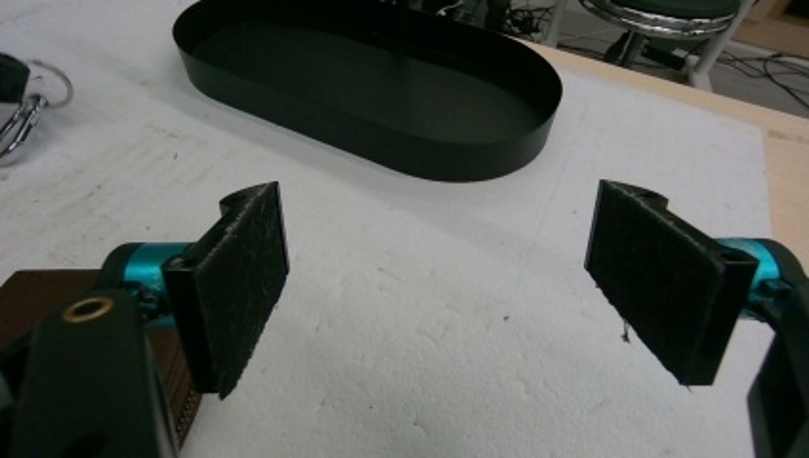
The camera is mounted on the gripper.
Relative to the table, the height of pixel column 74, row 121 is 0 centimeters.
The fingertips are 8 centimeters off the table.
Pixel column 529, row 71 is 2 centimeters above the table.
